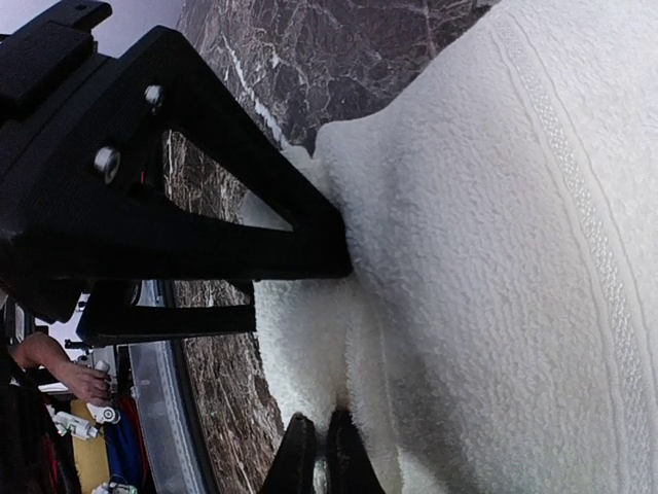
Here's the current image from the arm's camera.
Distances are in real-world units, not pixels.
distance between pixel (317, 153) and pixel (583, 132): 8.2 cm
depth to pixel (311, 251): 8.6 cm
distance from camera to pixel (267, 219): 10.7 cm
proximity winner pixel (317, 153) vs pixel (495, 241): pixel (495, 241)
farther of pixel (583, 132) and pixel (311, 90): pixel (311, 90)
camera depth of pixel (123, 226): 5.5 cm
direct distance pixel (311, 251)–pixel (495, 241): 4.3 cm
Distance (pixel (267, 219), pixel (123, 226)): 5.6 cm
